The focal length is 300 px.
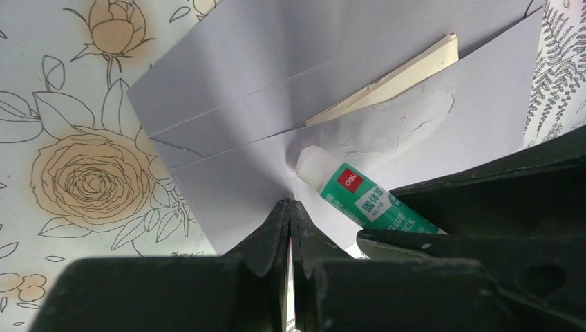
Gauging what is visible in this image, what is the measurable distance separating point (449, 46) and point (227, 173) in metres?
0.132

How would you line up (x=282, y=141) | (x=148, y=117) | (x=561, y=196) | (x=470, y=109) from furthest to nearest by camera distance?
(x=470, y=109), (x=282, y=141), (x=148, y=117), (x=561, y=196)

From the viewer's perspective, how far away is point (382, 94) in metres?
0.149

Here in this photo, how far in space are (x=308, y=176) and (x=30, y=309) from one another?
12.7cm

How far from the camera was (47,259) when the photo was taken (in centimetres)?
11.5

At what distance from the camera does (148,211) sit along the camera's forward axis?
0.408 feet

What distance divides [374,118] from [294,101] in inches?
1.83

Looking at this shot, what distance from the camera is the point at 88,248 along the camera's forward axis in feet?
0.393

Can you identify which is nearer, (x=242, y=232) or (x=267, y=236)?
(x=267, y=236)

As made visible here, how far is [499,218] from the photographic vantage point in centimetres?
10.0

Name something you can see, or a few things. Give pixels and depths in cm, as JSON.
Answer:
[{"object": "glue stick", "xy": [360, 196], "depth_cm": 12.3}, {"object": "envelope", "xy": [228, 104], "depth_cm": 12.0}, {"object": "cream folded letter", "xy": [414, 66], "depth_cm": 15.1}]

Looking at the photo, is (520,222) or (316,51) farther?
(316,51)

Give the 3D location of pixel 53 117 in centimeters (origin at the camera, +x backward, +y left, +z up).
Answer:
(-9.8, 8.1, 1.7)

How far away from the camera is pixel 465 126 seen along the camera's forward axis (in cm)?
18.5

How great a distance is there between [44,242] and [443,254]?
140 millimetres

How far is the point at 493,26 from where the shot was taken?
0.163m

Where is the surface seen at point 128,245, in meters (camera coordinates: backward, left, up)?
(-0.126, 0.071, -0.033)

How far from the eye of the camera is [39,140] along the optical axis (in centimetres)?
9.9
